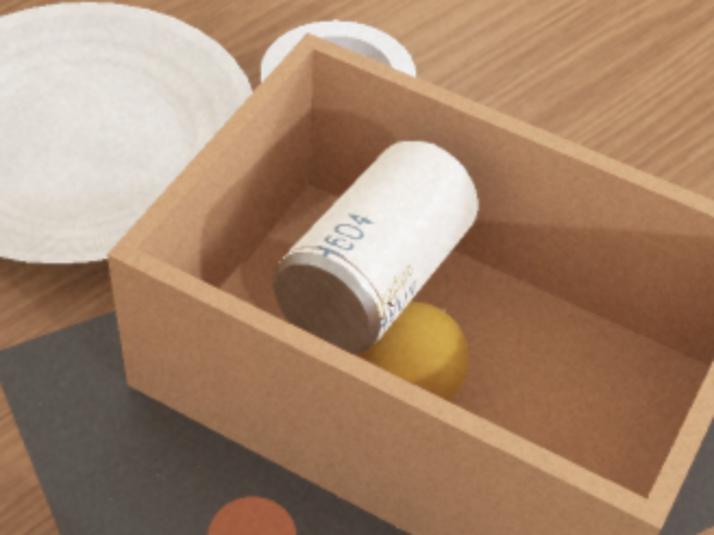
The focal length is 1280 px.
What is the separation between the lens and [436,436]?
61.0 cm

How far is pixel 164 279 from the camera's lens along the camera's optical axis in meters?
0.641

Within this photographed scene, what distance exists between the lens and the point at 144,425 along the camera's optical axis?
0.726 m

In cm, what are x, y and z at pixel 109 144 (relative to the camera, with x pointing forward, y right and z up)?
(85.8, -16.6, 8.2)

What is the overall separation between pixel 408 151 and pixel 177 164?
7.70 inches

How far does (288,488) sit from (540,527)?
0.154 metres

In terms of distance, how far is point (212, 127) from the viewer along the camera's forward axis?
86.3 centimetres

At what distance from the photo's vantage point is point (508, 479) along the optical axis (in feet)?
1.982

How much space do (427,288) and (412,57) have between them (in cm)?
21.5

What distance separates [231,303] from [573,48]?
0.424 m

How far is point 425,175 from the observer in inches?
27.84

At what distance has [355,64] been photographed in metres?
0.747

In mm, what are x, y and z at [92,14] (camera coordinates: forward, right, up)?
(914, -188, 180)

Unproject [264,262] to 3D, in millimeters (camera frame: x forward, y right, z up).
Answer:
(802, -58, 3)

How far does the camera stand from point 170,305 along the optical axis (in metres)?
0.652

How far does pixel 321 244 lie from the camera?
66.1 centimetres
